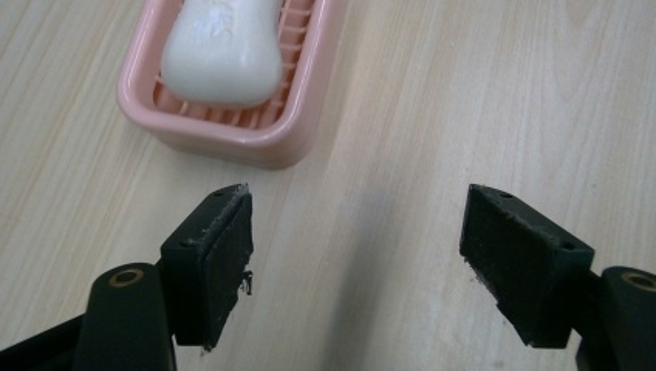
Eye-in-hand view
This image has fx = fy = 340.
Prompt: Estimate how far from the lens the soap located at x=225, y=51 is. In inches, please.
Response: 5 in.

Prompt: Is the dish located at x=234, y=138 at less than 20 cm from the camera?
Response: Yes.

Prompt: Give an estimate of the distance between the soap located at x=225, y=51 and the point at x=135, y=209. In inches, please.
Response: 4 in.

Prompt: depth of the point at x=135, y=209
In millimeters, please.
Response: 168 mm.

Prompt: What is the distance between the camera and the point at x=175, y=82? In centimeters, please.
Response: 14 cm.

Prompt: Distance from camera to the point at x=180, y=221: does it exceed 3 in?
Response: Yes.

